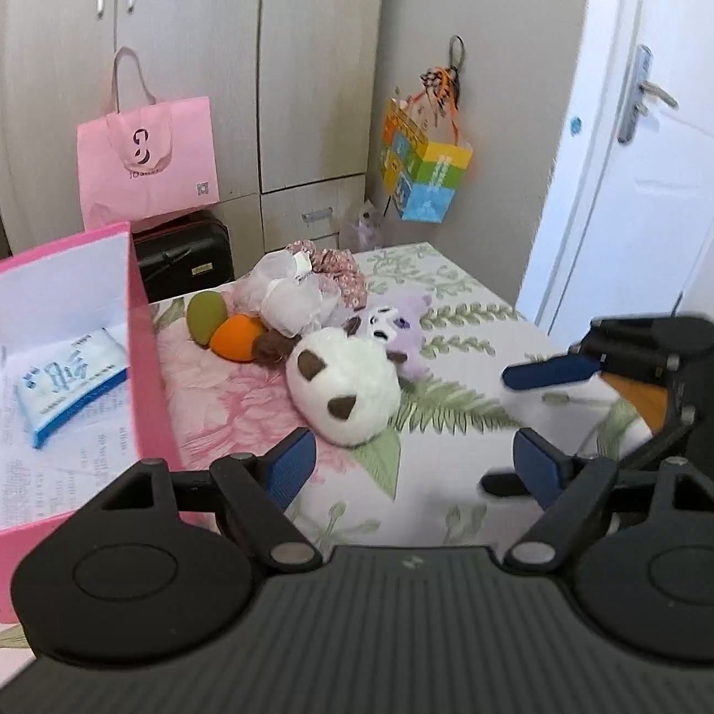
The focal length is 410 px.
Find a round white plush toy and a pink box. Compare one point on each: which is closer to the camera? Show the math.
Round white plush toy: pixel (342, 380), depth ≈ 25.8 cm
Pink box: pixel (74, 286), depth ≈ 29.2 cm
Comparison: 25.8 < 29.2
Closer: round white plush toy
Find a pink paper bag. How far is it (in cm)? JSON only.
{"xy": [147, 162], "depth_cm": 67.2}
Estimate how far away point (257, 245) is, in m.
1.106
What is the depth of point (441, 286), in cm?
47.2
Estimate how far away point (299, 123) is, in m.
0.961
